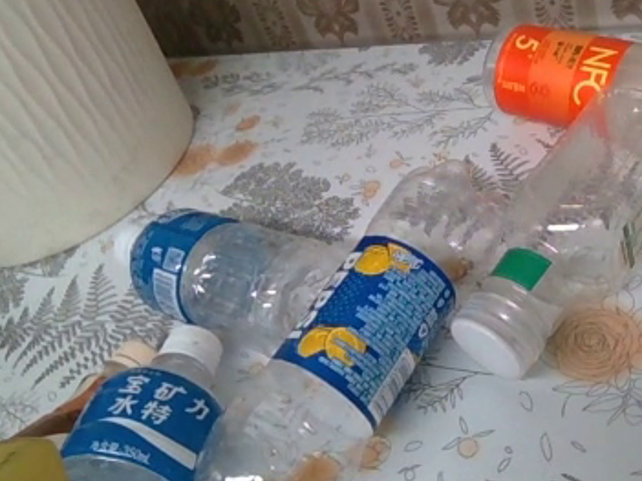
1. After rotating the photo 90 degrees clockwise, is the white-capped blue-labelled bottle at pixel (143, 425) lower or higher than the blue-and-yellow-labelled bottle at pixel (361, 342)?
higher
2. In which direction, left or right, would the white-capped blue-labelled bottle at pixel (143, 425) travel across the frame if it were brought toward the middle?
right
